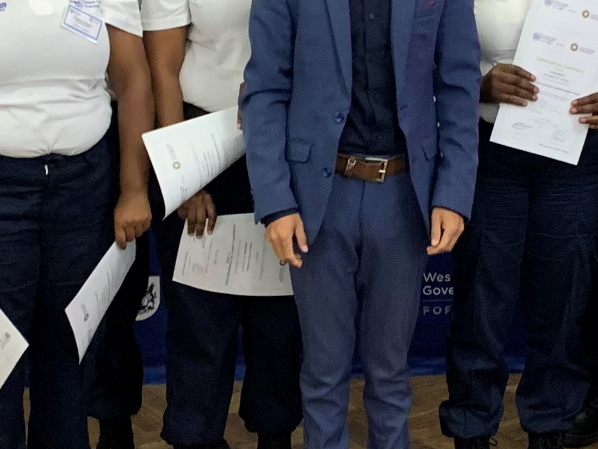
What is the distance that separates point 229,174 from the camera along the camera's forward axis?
3421 mm

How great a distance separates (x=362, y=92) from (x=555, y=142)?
0.52 meters

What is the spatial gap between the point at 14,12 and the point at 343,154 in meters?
0.78

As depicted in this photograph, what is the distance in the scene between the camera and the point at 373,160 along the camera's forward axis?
3.11 m

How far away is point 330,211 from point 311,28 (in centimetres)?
41

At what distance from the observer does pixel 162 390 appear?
465 cm

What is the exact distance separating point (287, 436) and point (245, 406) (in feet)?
0.49

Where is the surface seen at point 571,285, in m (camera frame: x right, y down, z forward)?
(0.67, 0.15, 3.47)

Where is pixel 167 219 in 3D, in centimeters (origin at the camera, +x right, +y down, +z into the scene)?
(-33, -1, 350)

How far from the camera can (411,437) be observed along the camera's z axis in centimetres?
415

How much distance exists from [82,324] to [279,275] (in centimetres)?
49

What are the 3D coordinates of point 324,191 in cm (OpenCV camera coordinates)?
(6, -7, 309)

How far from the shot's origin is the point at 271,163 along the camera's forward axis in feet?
10.1

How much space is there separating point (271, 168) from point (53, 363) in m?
0.71

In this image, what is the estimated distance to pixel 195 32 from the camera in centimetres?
339

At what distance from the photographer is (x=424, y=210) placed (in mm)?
3155

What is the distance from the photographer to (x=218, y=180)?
11.2ft

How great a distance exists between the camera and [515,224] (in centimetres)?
344
